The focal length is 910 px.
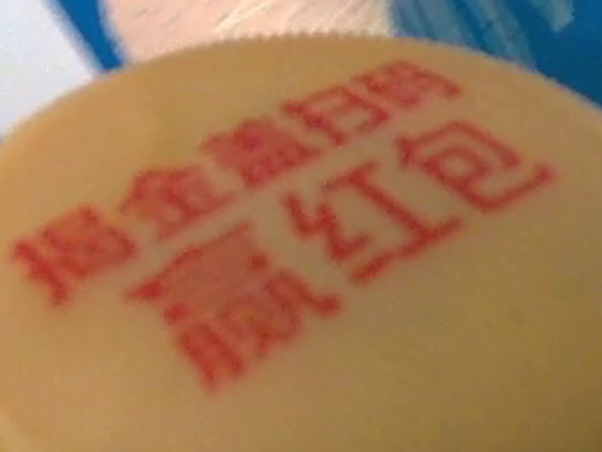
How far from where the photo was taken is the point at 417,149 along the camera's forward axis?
6.9cm

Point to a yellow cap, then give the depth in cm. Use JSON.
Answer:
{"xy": [316, 362], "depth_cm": 5.5}

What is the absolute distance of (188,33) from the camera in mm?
514

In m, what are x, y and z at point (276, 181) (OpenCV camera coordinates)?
(-0.002, -0.003, 0.066)

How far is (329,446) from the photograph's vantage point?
5.1 centimetres

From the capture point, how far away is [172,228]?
6.2 centimetres

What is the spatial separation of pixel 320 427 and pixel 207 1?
46.5 cm

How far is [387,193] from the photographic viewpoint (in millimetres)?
65

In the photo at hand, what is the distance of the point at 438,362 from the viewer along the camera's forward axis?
0.055 meters

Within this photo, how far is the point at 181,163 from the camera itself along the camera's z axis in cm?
6.7

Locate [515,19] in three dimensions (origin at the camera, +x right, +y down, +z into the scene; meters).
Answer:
(0.102, -0.099, 0.434)

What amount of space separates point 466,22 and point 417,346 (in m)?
0.410

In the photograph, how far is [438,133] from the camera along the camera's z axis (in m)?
0.070
